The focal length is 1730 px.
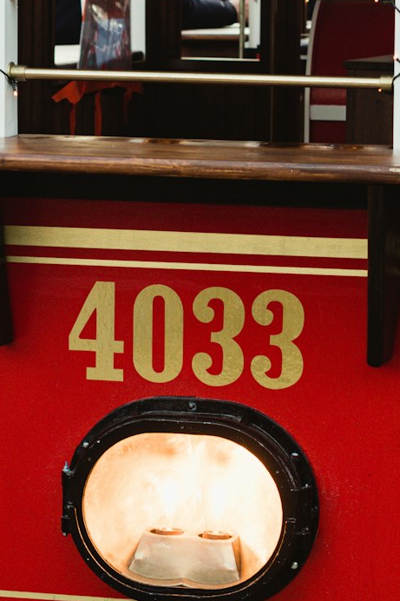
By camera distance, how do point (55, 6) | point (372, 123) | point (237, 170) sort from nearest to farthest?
point (237, 170) < point (372, 123) < point (55, 6)

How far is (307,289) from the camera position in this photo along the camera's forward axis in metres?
4.10

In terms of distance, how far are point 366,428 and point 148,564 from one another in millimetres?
621

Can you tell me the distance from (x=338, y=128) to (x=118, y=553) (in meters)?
2.81

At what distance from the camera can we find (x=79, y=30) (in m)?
7.20

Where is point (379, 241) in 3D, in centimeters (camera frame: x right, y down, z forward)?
(39, -13, 377)

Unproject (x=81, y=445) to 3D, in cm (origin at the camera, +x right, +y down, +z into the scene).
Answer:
(-28, 35, 421)

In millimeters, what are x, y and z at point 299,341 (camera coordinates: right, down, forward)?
(237, 98, 4125)

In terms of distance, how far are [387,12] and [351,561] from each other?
3046 mm

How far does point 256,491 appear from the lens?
425 cm

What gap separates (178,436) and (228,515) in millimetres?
226

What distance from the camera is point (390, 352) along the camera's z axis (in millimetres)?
4060

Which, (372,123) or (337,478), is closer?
(337,478)

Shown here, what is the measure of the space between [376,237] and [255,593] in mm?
951

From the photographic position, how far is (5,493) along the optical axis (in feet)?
14.3

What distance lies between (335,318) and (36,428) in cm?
80

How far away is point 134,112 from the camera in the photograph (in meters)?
7.22

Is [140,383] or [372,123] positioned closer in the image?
[140,383]

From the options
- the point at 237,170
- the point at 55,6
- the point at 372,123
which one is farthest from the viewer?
the point at 55,6

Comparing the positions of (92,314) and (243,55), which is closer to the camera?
(92,314)

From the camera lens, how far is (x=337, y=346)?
411 cm

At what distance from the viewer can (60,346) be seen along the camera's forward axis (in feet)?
13.9

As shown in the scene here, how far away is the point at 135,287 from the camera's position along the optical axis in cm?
417
